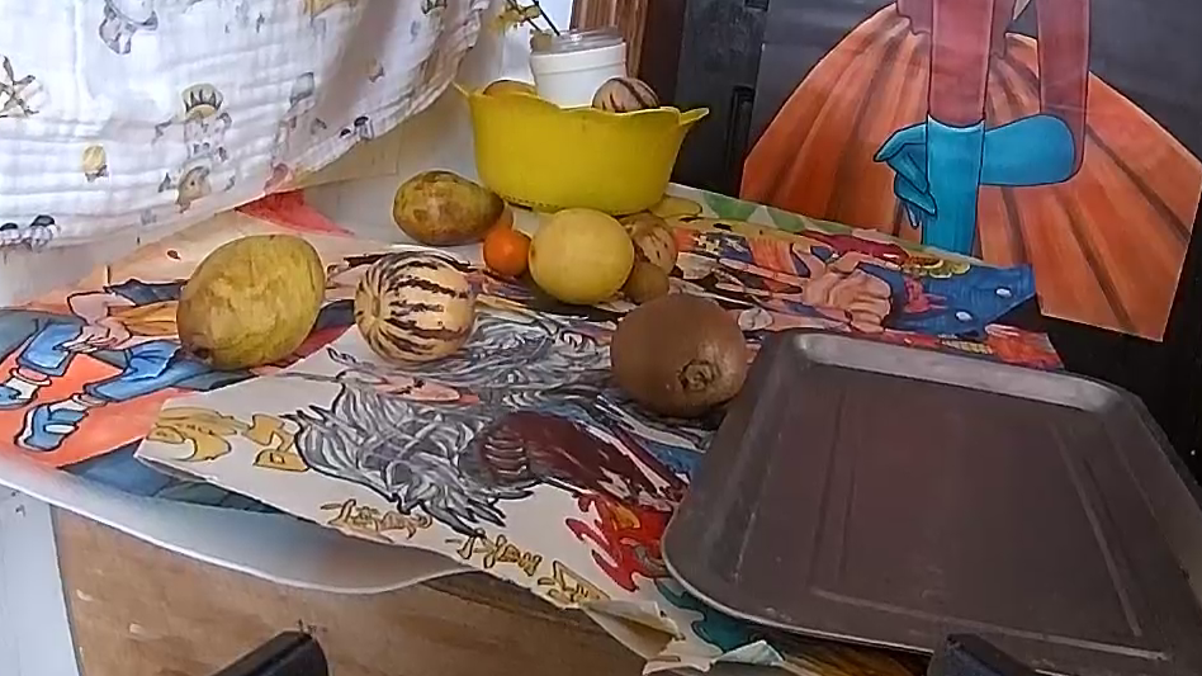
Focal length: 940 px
If an editor dragged the two together until they overlapped, respecting occlusion by depth, which of the girl at (947,114) or the striped melon at (412,303) would stay fully visible? the striped melon
Suppose a cable pulls the white jar at (567,62) and the striped melon at (412,303) toward the lens at the same speed. Does the striped melon at (412,303) arrive first? yes
To increase the gap between the striped melon at (412,303) and the girl at (947,114) by moving only the striped melon at (412,303), do I sweep it left or right in the image? left
If the box drawn around the girl at (947,114) is expanded until it covers the striped melon at (412,303) too, which vertical edge of the box stays where it was, the left or right one? right
